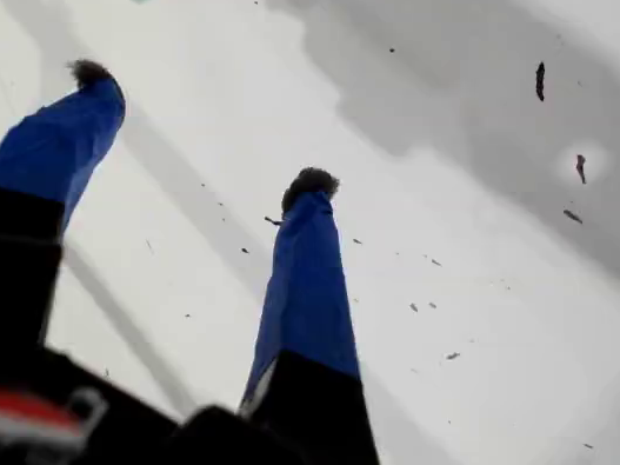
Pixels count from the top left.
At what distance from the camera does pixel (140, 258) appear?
353 mm
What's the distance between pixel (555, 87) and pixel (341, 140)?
81 mm
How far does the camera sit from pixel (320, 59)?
219 mm
